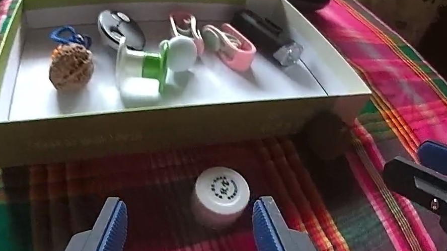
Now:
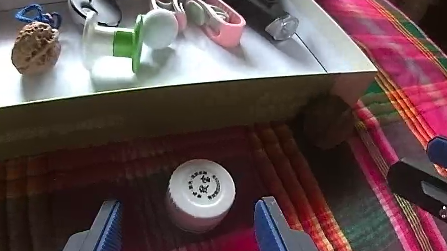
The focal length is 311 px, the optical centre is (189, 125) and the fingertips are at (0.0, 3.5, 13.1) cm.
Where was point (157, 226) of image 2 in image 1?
[183, 223]
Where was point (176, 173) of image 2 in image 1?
[200, 178]
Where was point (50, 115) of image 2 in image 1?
[87, 127]
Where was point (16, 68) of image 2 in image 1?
[53, 84]
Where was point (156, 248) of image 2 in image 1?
[182, 241]
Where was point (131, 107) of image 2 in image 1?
[158, 122]
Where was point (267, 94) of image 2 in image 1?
[275, 114]
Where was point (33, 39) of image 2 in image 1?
[71, 59]
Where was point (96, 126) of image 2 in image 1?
[128, 137]
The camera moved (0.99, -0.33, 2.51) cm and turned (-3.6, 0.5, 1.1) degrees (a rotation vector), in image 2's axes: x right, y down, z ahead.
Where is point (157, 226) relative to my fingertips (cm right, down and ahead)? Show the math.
Match in image 1: (183, 223)
Lens distortion: small
Without the rotation = (183, 223) rotated by (3.6, -0.5, -1.1) degrees = (182, 202)
Parallax in x = 182 - 157 = 25 px
Pixels from centre = 182 - 189 = -7 px
Depth = (focal length * move right - pixels from centre * move ahead) / parallax = (311 * 0.99 - (-7) * 2.51) / 25 = (307.89 - (-17.57)) / 25 = 325.46 / 25 = 13.0 cm
Right of the camera: about -1.4 cm
Down from the camera: about 4.4 cm
Offset = (right, down, depth) - fingertips = (-1.4, 4.4, 13.0) - (0.0, 3.5, 13.1) = (-1.4, 0.9, -0.1) cm
Would the fingertips close on that exact spot? yes
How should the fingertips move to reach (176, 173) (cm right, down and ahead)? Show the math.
Match in image 1: (200, 178)
Lens distortion: small
Without the rotation = (200, 178) rotated by (3.6, -0.5, -1.1) degrees = (198, 158)
Parallax in x = 198 - 176 = 22 px
Pixels from centre = 198 - 189 = 9 px
Depth = (focal length * move right - pixels from centre * move ahead) / parallax = (311 * 0.99 - 9 * 2.51) / 22 = (307.89 - 22.59) / 22 = 285.3 / 22 = 13.0 cm
Right of the camera = (x - centre x) * depth / focal length = (176 - 189) * 13.0 / 311 = -0.5 cm
Down from the camera = (y - centre y) * depth / focal length = (173 - 125) * 13.0 / 311 = 2.0 cm
Offset = (right, down, depth) - fingertips = (-0.5, 2.0, 13.0) - (0.0, 3.5, 13.1) = (-0.5, -1.5, -0.1) cm
Would the fingertips close on that exact spot? maybe
